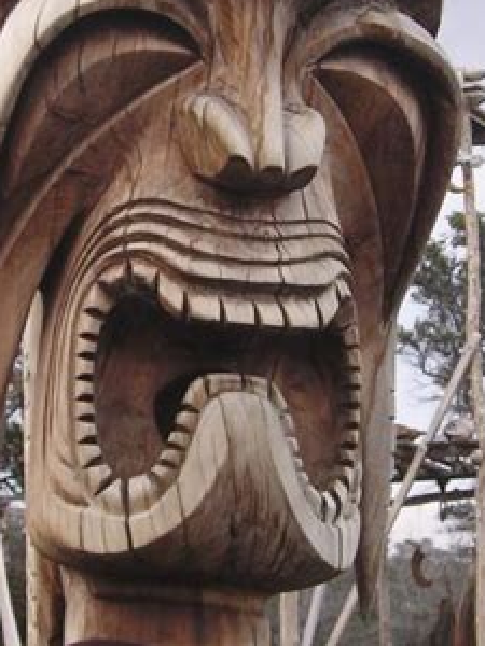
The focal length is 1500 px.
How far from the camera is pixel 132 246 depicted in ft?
6.97

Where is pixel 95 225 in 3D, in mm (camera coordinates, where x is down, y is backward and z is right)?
(-145, -2205, -217)

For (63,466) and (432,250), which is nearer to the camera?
(63,466)

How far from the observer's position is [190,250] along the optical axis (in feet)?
6.89

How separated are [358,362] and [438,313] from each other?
20.7m

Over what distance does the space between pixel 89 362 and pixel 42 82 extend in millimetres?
426

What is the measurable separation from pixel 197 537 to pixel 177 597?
6.4 inches

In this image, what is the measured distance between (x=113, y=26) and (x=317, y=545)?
81 cm

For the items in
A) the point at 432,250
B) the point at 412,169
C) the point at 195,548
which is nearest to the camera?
the point at 195,548

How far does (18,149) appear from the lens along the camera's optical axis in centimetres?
223

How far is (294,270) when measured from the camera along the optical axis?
2.13 meters

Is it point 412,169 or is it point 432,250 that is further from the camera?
point 432,250

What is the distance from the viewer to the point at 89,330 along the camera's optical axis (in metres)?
2.14

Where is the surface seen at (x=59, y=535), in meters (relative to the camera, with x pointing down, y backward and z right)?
(0.30, -2.10, -0.26)

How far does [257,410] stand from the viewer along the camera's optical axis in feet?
6.70

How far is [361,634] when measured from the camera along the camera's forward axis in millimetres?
24090

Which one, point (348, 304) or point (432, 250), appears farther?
point (432, 250)

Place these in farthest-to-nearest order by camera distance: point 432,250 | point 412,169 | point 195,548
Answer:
1. point 432,250
2. point 412,169
3. point 195,548

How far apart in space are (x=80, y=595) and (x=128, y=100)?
29.2 inches

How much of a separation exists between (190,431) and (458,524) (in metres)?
22.7

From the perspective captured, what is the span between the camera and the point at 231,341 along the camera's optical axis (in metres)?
2.15

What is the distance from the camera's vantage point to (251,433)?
2022mm

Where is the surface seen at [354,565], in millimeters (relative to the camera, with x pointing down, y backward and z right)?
(397, -2464, 183)
